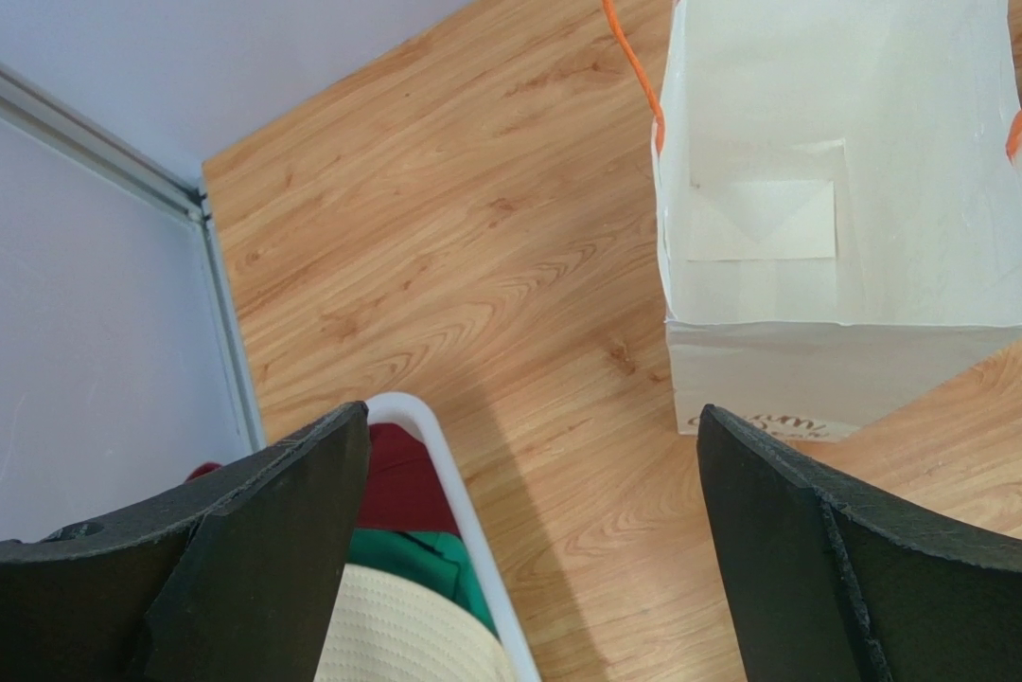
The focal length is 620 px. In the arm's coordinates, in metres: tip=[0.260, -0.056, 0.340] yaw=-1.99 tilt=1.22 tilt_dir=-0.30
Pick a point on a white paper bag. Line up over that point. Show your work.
White paper bag: at (924, 266)
Spot straight below the gripper: (662, 512)
Offset right in the image ≈ 0.143 m
Offset up in the image ≈ 0.101 m
Image right, in the arm's axes = (cos(yaw), sin(yaw)) = (cos(-1.99), sin(-1.99)) = (-0.407, -0.913)
Image up, in the arm's axes = (-sin(yaw), cos(yaw)) = (0.913, -0.407)
Move = offset right · image right + offset up · image up = 0.143 · (-0.407, -0.913) + 0.101 · (0.913, -0.407) = (0.034, -0.172) m
Target = tip + move = (0.260, -0.056) + (0.034, -0.172) = (0.294, -0.228) m
Distance to move = √(0.034² + (-0.172)²) = 0.175 m
Lined up to begin with (within 0.02 m)? 0.175 ≥ 0.02, so no
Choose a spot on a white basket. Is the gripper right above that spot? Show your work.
White basket: at (397, 408)
Spot straight below the gripper: (662, 512)
Offset right in the image ≈ -0.162 m
Offset up in the image ≈ 0.061 m
Image right, in the arm's axes = (cos(yaw), sin(yaw)) = (cos(-1.99), sin(-1.99)) = (-0.407, -0.913)
Image up, in the arm's axes = (-sin(yaw), cos(yaw)) = (0.913, -0.407)
Move = offset right · image right + offset up · image up = -0.162 · (-0.407, -0.913) + 0.061 · (0.913, -0.407) = (0.122, 0.123) m
Target = tip + move = (0.260, -0.056) + (0.122, 0.123) = (0.382, 0.067) m
Distance to move = √(0.122² + 0.123²) = 0.173 m
Lined up (within 0.02 m)? 0.173 ≥ 0.02, so no
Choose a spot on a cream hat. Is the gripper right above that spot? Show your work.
Cream hat: at (406, 637)
Spot straight below the gripper: (662, 512)
Offset right in the image ≈ -0.129 m
Offset up in the image ≈ -0.075 m
Image right, in the arm's axes = (cos(yaw), sin(yaw)) = (cos(-1.99), sin(-1.99)) = (-0.407, -0.913)
Image up, in the arm's axes = (-sin(yaw), cos(yaw)) = (0.913, -0.407)
Move = offset right · image right + offset up · image up = -0.129 · (-0.407, -0.913) + (-0.075) · (0.913, -0.407) = (-0.016, 0.148) m
Target = tip + move = (0.260, -0.056) + (-0.016, 0.148) = (0.244, 0.092) m
Distance to move = √((-0.016)² + 0.148²) = 0.149 m
Lined up (within 0.02 m)? 0.149 ≥ 0.02, so no
